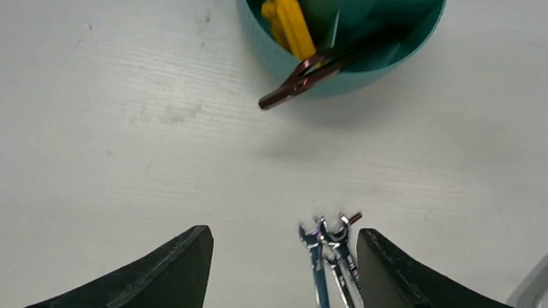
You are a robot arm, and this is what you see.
Give the horizontal offset in the image from the fingertips to the teal bowl seen at (385, 69). Use inches. -> 2.4 inches right
Euclidean distance, fingertips → the yellow-handled screwdriver seen at (287, 19), in inches? -> 7.2 inches
